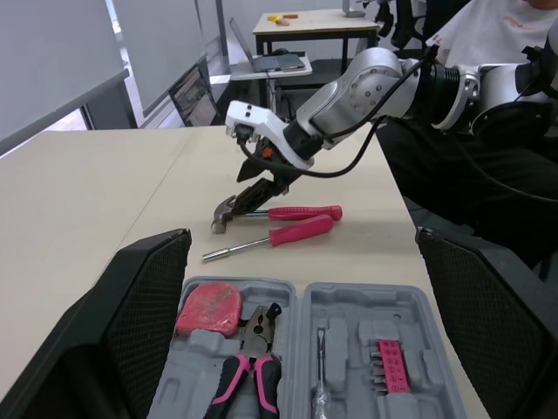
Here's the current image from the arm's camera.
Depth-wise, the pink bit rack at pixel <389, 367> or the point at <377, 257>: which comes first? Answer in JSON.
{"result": "pink bit rack at pixel <389, 367>"}
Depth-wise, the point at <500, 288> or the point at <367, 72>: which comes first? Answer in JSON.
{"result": "point at <500, 288>"}
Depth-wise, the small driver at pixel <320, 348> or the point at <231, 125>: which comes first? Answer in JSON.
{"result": "small driver at pixel <320, 348>"}
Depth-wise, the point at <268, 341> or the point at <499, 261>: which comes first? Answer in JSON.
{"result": "point at <499, 261>"}
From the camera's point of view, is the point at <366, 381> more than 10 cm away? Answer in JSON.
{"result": true}
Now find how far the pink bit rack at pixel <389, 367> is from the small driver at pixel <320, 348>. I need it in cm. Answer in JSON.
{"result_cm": 5.8}
